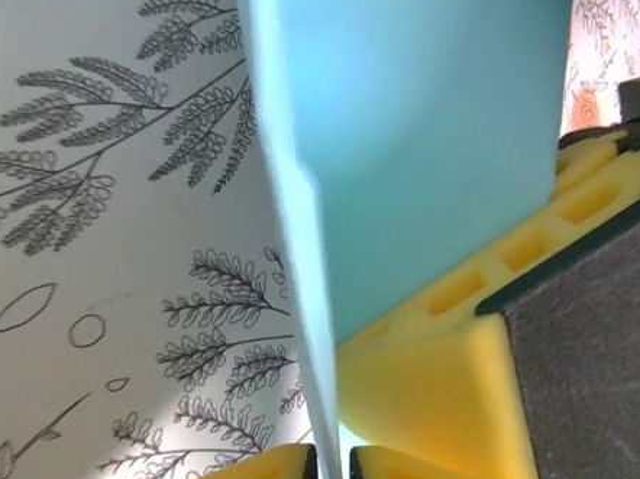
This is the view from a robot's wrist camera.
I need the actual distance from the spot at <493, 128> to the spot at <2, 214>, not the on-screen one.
Around 0.086 m
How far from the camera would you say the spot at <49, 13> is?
Around 0.093 m
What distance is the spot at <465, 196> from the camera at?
Around 0.104 m
